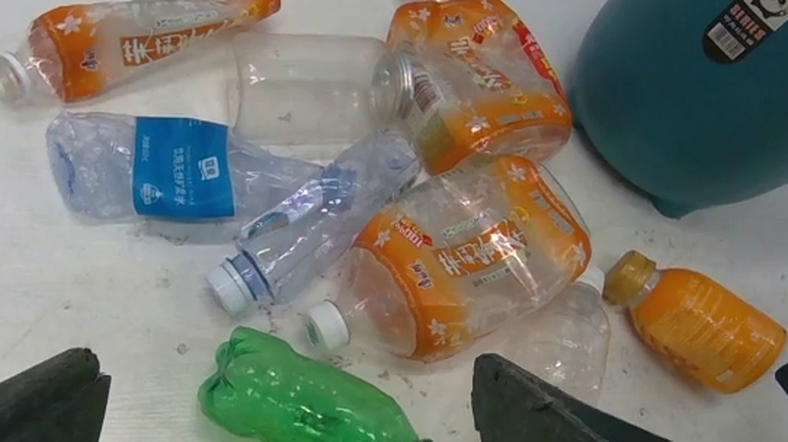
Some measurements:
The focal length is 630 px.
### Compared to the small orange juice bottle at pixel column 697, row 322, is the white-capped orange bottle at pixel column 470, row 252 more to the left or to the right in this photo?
left

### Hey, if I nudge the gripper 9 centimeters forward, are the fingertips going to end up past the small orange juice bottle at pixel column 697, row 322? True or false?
false

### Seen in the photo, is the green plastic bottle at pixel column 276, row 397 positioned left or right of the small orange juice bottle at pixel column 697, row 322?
left

